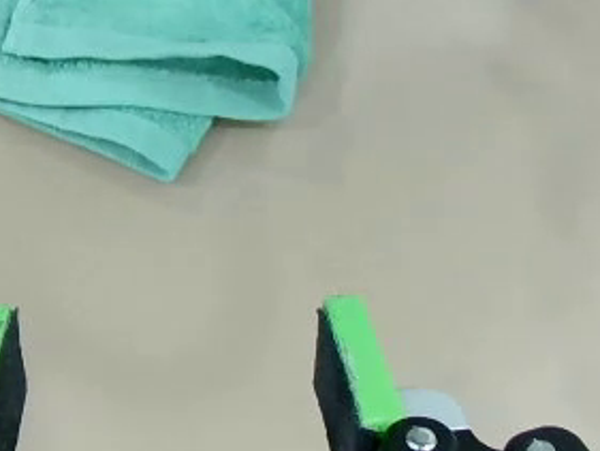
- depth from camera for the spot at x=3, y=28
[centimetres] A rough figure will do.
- 38 centimetres from the camera.
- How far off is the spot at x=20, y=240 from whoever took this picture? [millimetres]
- 366 millimetres.
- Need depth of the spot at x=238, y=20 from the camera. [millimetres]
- Estimated at 393 millimetres.
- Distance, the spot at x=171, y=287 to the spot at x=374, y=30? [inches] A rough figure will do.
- About 7 inches apart.
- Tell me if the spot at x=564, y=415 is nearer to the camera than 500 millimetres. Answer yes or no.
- Yes.
